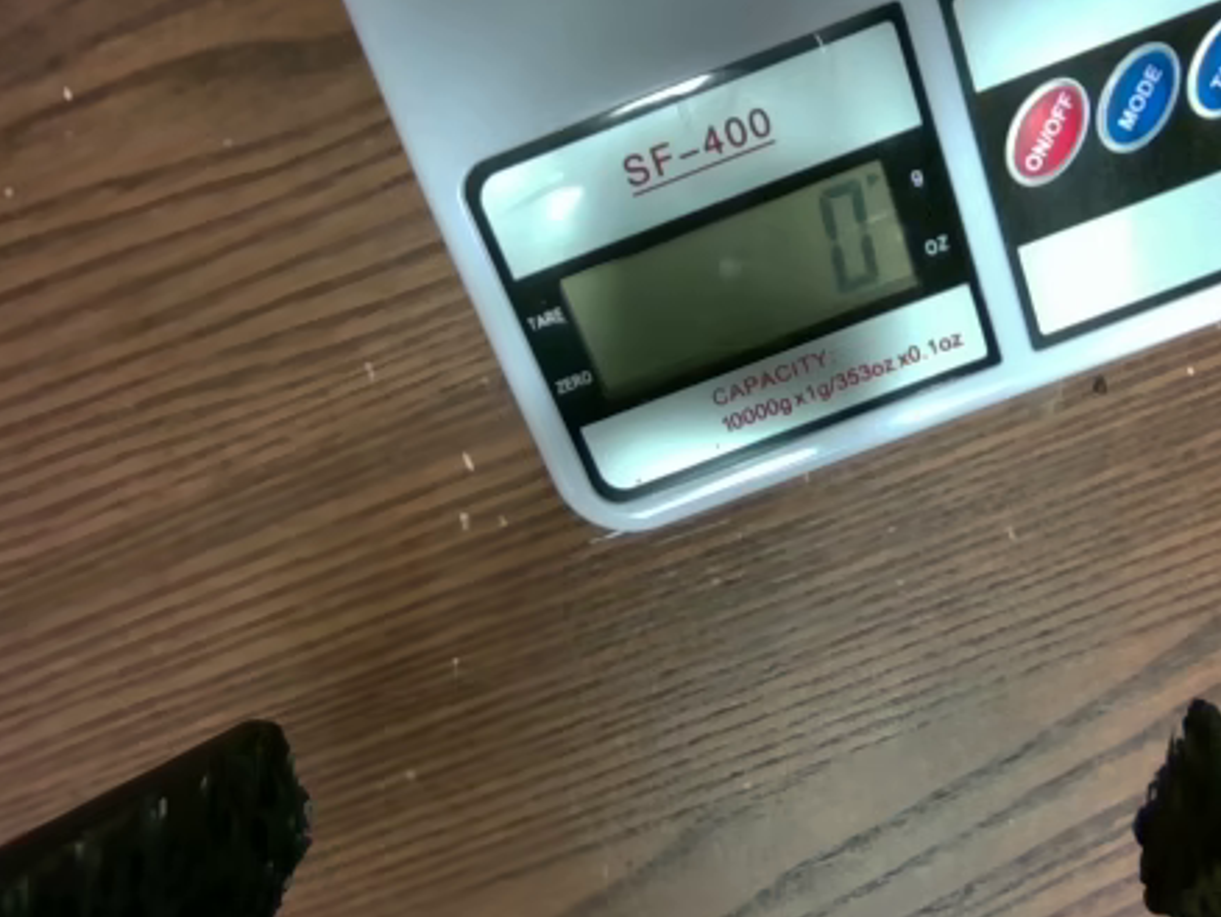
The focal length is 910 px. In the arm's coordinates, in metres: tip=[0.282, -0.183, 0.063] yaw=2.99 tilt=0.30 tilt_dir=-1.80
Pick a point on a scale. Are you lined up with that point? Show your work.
Scale: at (843, 188)
Spot straight below the gripper: (730, 582)
Offset right in the image ≈ 0.016 m
Offset up in the image ≈ 0.067 m
Image right, in the arm's axes = (cos(yaw), sin(yaw)) = (cos(2.99), sin(2.99)) = (-0.989, 0.151)
Image up, in the arm's axes = (-sin(yaw), cos(yaw)) = (-0.151, -0.989)
Move = offset right × image right + offset up × image up = 0.016 × (-0.989, 0.151) + 0.067 × (-0.151, -0.989) = (-0.026, -0.064) m
Target = tip + move = (0.282, -0.183) + (-0.026, -0.064) = (0.256, -0.247) m
Length of the move = √((-0.026)² + (-0.064)²) = 0.069 m
Lined up (within 0.02 m)? 0.069 ≥ 0.02, so no
